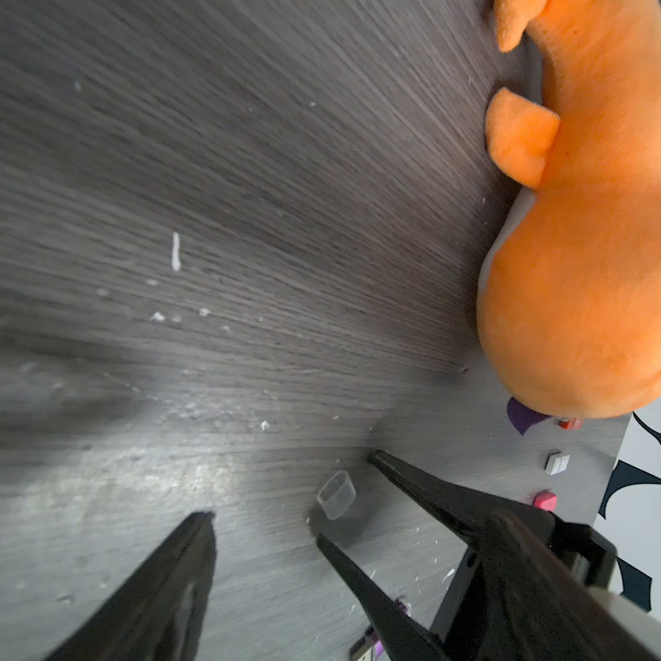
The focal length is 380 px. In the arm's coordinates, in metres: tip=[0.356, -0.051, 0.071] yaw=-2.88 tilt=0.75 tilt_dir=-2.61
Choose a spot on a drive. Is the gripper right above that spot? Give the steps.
Drive: pixel (368, 651)
Where the gripper would land: (240, 440)
Error right in the picture ~ 0.067 m
Error up in the picture ~ -0.163 m
Picture right, in the arm's axes = (cos(yaw), sin(yaw)) = (cos(-2.88), sin(-2.88)) = (-0.966, -0.259)
Picture up, in the arm's axes = (-sin(yaw), cos(yaw)) = (0.259, -0.966)
Move = error right * picture right + error up * picture up = 0.067 * (-0.966, -0.259) + (-0.163) * (0.259, -0.966) = (-0.107, 0.140) m
Goal = tip + move = (0.356, -0.051) + (-0.107, 0.140) = (0.249, 0.089) m
Distance to move = sqrt((-0.107)**2 + 0.140**2) = 0.176 m
Lined up (within 0.02 m)? 0.176 >= 0.02, so no
